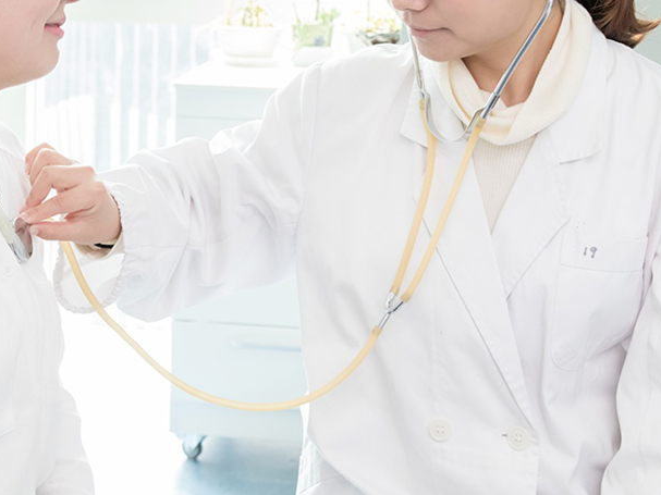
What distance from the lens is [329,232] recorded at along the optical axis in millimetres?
1241

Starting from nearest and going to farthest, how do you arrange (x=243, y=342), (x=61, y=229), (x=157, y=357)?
(x=61, y=229), (x=243, y=342), (x=157, y=357)

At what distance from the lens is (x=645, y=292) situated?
1.20 m

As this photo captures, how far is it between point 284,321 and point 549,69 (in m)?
1.28

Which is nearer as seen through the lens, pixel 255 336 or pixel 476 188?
pixel 476 188

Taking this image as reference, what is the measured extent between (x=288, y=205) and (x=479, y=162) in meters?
0.25

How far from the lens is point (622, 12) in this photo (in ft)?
4.16

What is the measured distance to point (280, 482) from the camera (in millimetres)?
2462

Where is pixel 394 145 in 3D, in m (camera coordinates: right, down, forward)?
(0.08, -0.13, 1.26)

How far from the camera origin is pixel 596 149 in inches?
46.3

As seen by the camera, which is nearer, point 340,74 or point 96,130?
point 340,74

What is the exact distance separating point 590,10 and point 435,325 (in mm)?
452

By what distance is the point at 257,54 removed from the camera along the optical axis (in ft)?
8.23

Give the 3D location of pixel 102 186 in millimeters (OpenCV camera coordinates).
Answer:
(-264, -71, 1167)

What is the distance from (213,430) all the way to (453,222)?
140cm

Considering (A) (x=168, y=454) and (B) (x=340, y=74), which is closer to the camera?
(B) (x=340, y=74)

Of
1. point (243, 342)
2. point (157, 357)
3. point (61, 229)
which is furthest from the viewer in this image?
point (157, 357)

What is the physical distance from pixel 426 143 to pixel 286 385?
126 centimetres

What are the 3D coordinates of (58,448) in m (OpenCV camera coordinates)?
(-0.32, 0.24, 1.20)

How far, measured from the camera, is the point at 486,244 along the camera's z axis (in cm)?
117

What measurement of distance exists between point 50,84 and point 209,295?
6.33 ft

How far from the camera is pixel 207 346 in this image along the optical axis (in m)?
2.37

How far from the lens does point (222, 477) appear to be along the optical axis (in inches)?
97.5
